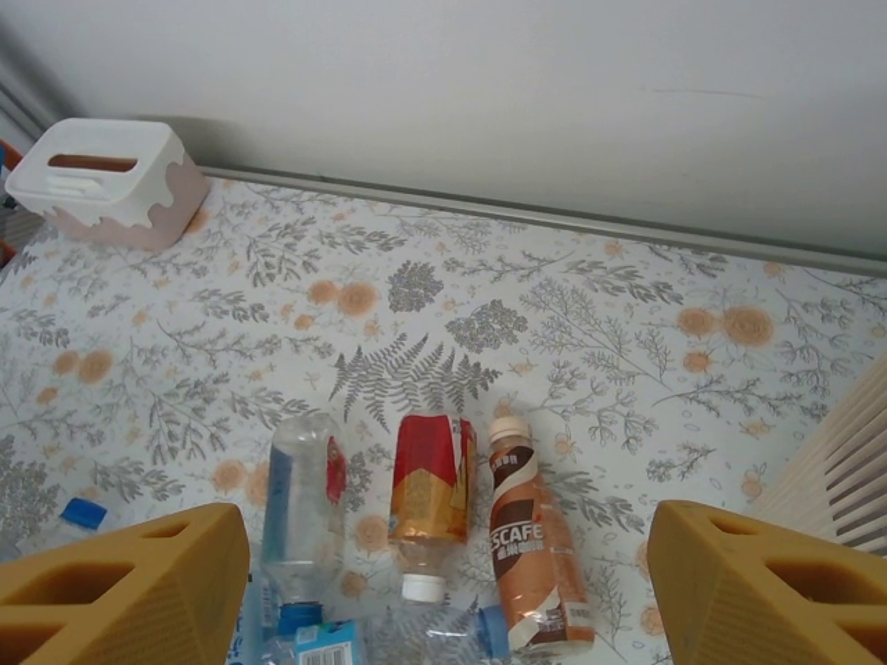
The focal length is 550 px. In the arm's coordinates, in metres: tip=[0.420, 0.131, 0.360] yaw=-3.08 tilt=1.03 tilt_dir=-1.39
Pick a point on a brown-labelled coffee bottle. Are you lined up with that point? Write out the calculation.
Brown-labelled coffee bottle: pixel (527, 561)
Going straight down, the gripper lands at: (534, 629)
Offset right in the picture ≈ -0.002 m
Offset up in the picture ≈ 0.039 m
Picture right, in the arm's axes = (cos(yaw), sin(yaw)) = (cos(-3.08), sin(-3.08)) = (-0.998, -0.062)
Picture up, in the arm's axes = (-sin(yaw), cos(yaw)) = (0.062, -0.998)
Move = offset right × picture right + offset up × picture up = -0.002 × (-0.998, -0.062) + 0.039 × (0.062, -0.998) = (0.004, -0.039) m
Target = tip + move = (0.420, 0.131) + (0.004, -0.039) = (0.424, 0.092) m
Distance to move = √(0.004² + (-0.039)²) = 0.039 m
Lined up (within 0.02 m)? 0.039 ≥ 0.02, so no
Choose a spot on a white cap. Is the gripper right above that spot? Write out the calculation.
White cap: pixel (423, 589)
Going straight down, the gripper lands at: (534, 629)
Offset right in the picture ≈ -0.075 m
Offset up in the picture ≈ 0.027 m
Picture right, in the arm's axes = (cos(yaw), sin(yaw)) = (cos(-3.08), sin(-3.08)) = (-0.998, -0.062)
Picture up, in the arm's axes = (-sin(yaw), cos(yaw)) = (0.062, -0.998)
Move = offset right × picture right + offset up × picture up = -0.075 × (-0.998, -0.062) + 0.027 × (0.062, -0.998) = (0.077, -0.022) m
Target = tip + move = (0.420, 0.131) + (0.077, -0.022) = (0.497, 0.109) m
Distance to move = √(0.077² + (-0.022)²) = 0.080 m
Lined up (within 0.02 m)? 0.080 ≥ 0.02, so no
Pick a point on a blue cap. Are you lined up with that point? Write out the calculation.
Blue cap: pixel (300, 617)
Going straight down, the gripper lands at: (534, 629)
Offset right in the picture ≈ -0.163 m
Offset up in the picture ≈ 0.010 m
Picture right, in the arm's axes = (cos(yaw), sin(yaw)) = (cos(-3.08), sin(-3.08)) = (-0.998, -0.062)
Picture up, in the arm's axes = (-sin(yaw), cos(yaw)) = (0.062, -0.998)
Move = offset right × picture right + offset up × picture up = -0.163 × (-0.998, -0.062) + 0.010 × (0.062, -0.998) = (0.163, 0.000) m
Target = tip + move = (0.420, 0.131) + (0.163, 0.000) = (0.583, 0.131) m
Distance to move = √(0.163² + 0.000²) = 0.163 m
Lined up (within 0.02 m)? 0.163 ≥ 0.02, so no
